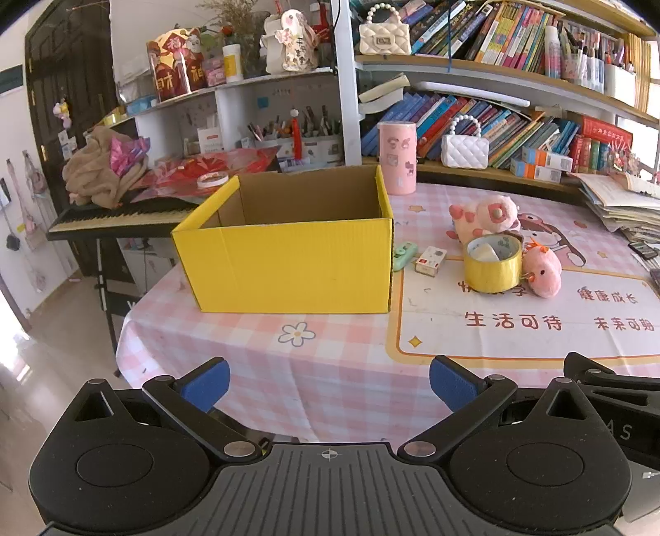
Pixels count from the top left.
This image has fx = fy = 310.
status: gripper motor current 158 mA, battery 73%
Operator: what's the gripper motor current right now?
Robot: 158 mA
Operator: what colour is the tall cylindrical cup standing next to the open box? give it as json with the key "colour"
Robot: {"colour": "pink"}
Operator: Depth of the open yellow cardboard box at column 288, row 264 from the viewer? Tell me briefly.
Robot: Roughly 32.5 cm from the viewpoint.
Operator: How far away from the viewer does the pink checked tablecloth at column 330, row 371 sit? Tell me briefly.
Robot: It's roughly 30.6 cm from the lens.
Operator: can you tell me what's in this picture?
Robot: a black robot gripper with blue pads faces a table with an open box, a roll of tape and plush toys on it, with shelves of books and a piano-style keyboard behind.
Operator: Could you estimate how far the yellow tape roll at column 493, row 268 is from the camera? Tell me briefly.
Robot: That's 34.1 cm.
